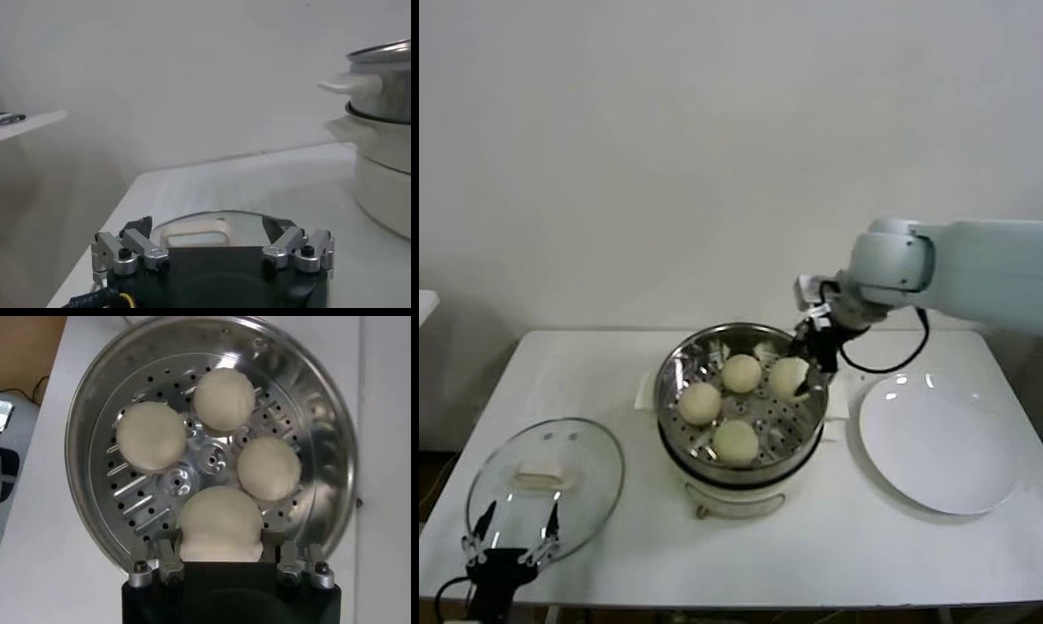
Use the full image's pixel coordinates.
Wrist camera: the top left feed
<question>What's the distance between point (x=80, y=180) and the handle at (x=195, y=232)?</question>
<answer>I'd say 22 inches.</answer>
<question>Measure how far point (x=387, y=172) and point (x=196, y=152) are from each other.</question>
<answer>It comes to 18 inches.</answer>
<question>What's the straight distance from point (x=50, y=268) over to point (x=90, y=76)?</question>
<answer>roughly 25 inches</answer>
